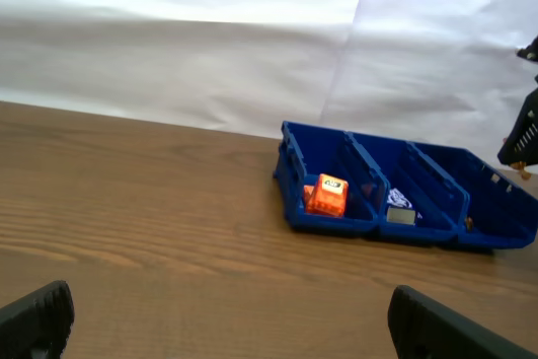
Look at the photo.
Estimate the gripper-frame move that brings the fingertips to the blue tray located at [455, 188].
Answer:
right by 258 millimeters; down by 105 millimeters; forward by 291 millimeters
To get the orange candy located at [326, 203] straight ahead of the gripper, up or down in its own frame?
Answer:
down
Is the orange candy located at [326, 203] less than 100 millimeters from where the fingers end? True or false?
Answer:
false
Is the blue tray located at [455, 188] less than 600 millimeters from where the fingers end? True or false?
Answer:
true
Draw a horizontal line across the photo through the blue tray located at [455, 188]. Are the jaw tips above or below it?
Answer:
below
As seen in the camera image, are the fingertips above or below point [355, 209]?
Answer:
below
